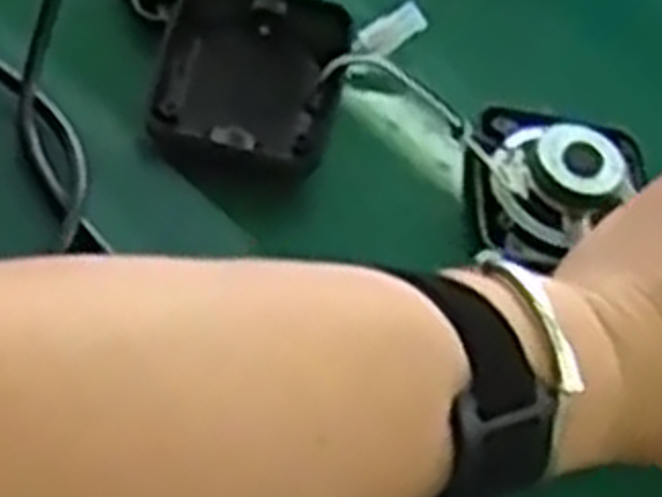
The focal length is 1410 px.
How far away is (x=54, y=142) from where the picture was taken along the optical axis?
0.478m

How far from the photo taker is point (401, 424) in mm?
323

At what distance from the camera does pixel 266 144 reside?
507 millimetres

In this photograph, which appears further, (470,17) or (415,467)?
(470,17)

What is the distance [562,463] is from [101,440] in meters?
0.158

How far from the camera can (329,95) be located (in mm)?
519

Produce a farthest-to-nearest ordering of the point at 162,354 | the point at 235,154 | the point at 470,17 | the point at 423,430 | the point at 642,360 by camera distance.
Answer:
the point at 470,17, the point at 235,154, the point at 642,360, the point at 423,430, the point at 162,354

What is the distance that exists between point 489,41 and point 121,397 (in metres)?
0.413

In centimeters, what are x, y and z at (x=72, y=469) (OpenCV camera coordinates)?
(-4.8, 4.1, 25.8)

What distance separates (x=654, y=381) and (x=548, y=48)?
29.8cm

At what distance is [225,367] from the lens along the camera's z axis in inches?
11.13

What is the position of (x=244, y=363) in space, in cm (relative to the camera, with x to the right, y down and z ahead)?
(-1.8, 2.3, 28.7)

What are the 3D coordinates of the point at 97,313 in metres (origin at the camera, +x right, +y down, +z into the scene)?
(-0.045, 0.012, 0.265)

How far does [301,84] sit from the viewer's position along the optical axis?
1.756 ft

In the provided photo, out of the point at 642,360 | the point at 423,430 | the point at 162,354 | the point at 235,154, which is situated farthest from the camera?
the point at 235,154

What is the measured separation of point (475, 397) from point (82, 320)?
0.381 ft

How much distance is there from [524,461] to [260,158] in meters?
0.187

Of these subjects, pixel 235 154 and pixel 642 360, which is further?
pixel 235 154

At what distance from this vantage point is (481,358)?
1.137 ft

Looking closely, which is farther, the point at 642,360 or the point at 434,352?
the point at 642,360

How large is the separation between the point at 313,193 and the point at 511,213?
0.232 feet

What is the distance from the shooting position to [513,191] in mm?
514

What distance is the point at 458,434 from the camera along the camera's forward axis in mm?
338
